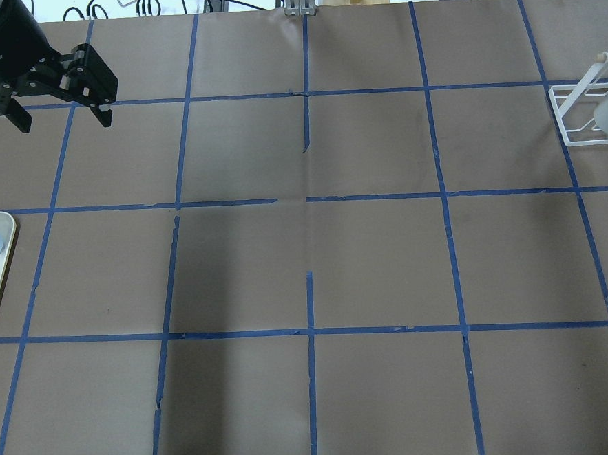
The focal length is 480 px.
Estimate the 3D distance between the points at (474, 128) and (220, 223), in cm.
51.7
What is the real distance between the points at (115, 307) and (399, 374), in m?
0.486
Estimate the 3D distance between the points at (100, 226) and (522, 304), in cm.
74.9
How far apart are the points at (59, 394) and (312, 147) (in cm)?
60.6
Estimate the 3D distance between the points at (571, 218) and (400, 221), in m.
0.295
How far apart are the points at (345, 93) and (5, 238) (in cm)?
69.7
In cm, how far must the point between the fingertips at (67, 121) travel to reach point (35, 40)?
13.5
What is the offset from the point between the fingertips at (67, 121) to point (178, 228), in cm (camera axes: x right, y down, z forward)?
4.1, 13.5, 33.4
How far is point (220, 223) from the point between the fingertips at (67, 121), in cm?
37.6
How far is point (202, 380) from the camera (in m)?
0.766
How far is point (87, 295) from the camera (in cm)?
83.0
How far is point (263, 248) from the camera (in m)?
0.850
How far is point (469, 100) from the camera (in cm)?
95.3
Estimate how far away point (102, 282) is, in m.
0.836
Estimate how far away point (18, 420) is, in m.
0.749
